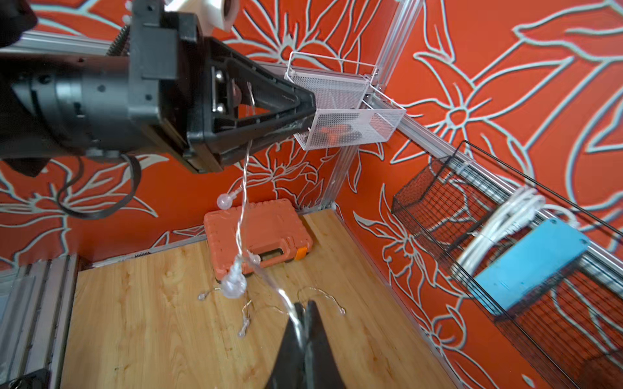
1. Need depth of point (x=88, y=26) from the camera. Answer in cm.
about 29.9 cm
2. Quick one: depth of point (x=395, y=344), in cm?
about 54.3 cm
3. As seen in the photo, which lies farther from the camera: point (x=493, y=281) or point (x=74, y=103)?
point (x=493, y=281)
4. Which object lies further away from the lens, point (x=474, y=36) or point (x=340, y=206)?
point (x=340, y=206)
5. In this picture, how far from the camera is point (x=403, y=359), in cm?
about 52.5 cm
